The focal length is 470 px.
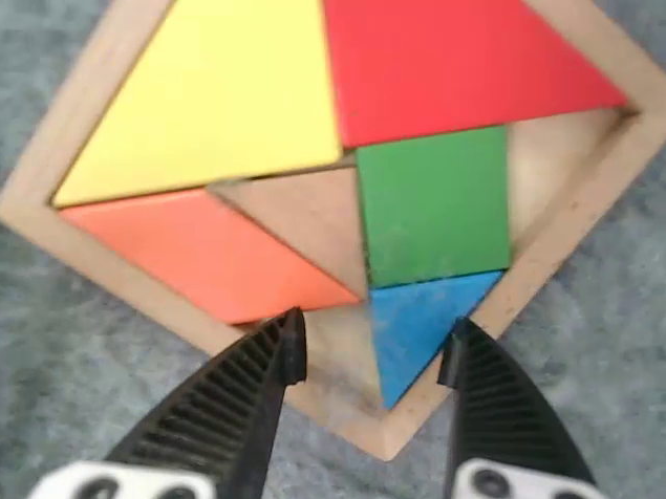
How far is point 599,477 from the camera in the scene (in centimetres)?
14.4

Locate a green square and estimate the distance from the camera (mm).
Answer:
(434, 203), 125 mm

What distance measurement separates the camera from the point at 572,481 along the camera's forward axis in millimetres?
74

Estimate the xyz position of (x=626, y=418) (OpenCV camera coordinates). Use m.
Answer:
(0.085, 0.049, 0.139)

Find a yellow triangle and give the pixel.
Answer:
[218,93]

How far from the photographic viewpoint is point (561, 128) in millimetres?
124

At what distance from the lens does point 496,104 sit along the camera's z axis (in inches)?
4.68

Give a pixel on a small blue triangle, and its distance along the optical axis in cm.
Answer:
(417, 319), 13.2 cm

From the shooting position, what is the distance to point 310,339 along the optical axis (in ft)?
0.45

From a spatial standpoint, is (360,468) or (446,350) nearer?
(446,350)

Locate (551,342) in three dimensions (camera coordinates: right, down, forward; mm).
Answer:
(61, 26, 134)

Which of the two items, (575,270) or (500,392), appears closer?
(500,392)

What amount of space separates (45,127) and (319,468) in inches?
4.74

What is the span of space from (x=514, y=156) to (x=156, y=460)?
0.351 feet

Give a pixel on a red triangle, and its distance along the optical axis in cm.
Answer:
[459, 61], 11.7 cm

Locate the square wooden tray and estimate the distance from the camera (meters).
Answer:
[61,145], 0.123 meters

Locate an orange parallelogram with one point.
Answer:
(208, 255)

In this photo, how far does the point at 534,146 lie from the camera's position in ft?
0.41

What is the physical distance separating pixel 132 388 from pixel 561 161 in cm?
13.4

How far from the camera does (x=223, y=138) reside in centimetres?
12.3

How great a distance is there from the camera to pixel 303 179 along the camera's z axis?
12.7 centimetres

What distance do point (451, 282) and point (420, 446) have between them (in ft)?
0.17
